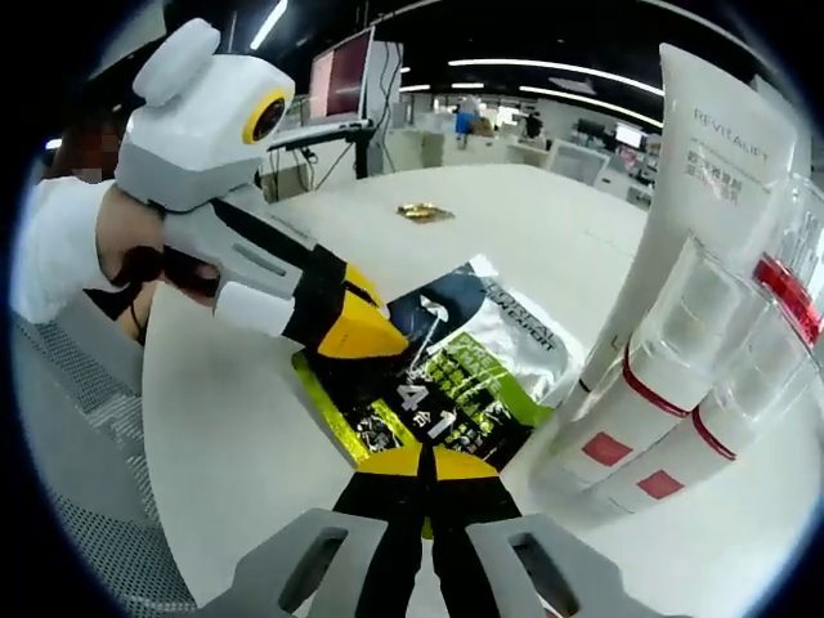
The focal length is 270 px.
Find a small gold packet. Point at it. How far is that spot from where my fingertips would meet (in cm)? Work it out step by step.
Where the fingertips would meet: pixel (451, 430), depth ≈ 12.8 cm
Small gold packet: pixel (421, 211), depth ≈ 35.8 cm
Ahead = object depth - fingertip depth = 35.8 - 12.8 = 23.0 cm
Right of the fingertips ≈ -2.1 cm
Down from the fingertips ≈ -20.6 cm
Straight-line distance = √(ahead² + right² + down²) = √(23.0² + (-2.1)² + (-20.6)²) = 30.9 cm
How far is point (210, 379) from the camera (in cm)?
13.9
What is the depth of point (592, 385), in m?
0.102
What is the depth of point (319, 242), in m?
0.285
